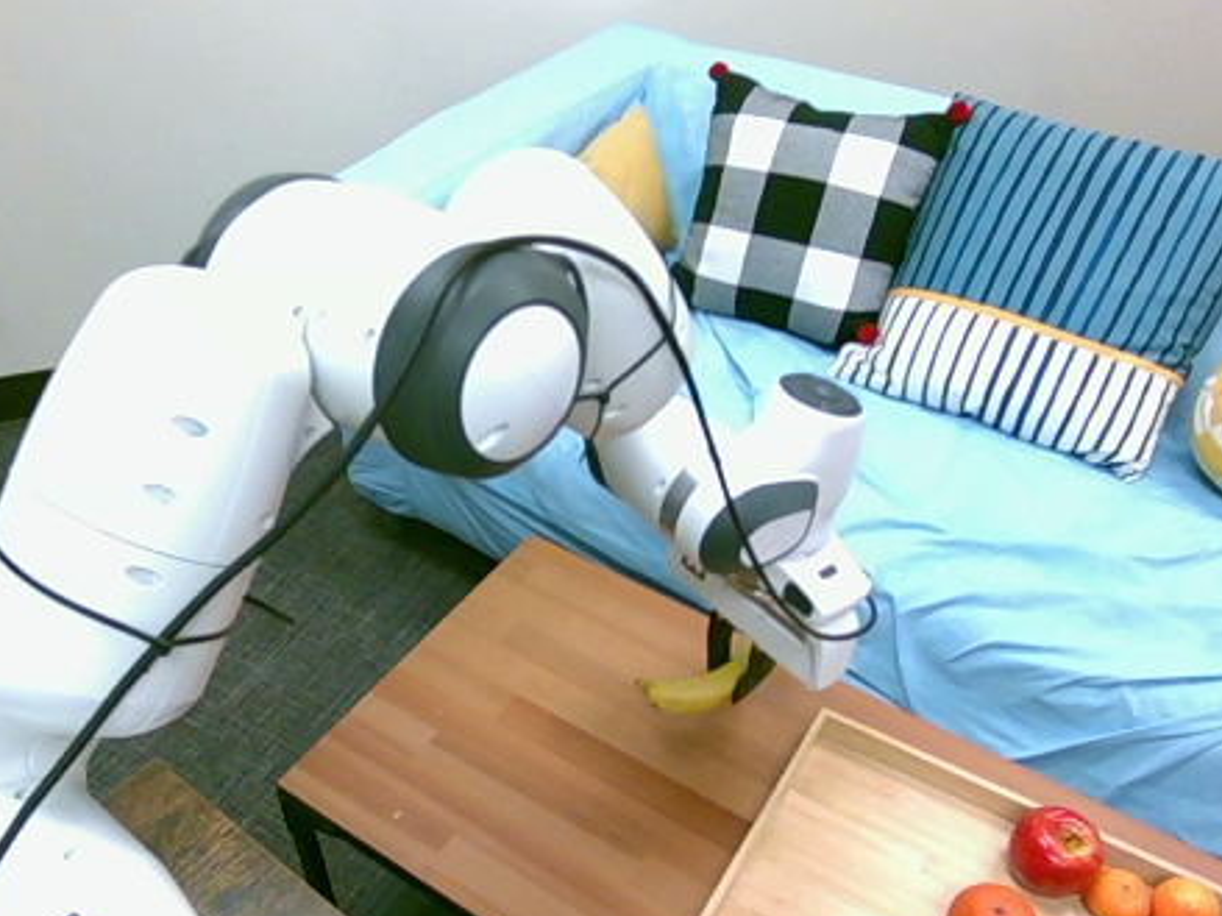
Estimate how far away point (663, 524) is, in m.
0.865
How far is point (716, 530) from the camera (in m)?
0.822
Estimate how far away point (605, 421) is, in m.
0.642
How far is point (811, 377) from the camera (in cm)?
86.6
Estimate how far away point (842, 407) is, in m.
0.839
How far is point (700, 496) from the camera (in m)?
0.829
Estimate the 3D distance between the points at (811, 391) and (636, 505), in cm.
15.7
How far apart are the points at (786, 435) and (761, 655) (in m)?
0.258
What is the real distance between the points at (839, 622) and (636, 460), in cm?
22.8
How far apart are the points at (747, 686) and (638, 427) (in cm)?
46.9
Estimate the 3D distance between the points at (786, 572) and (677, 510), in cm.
13.5
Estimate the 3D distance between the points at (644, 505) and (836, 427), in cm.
15.4
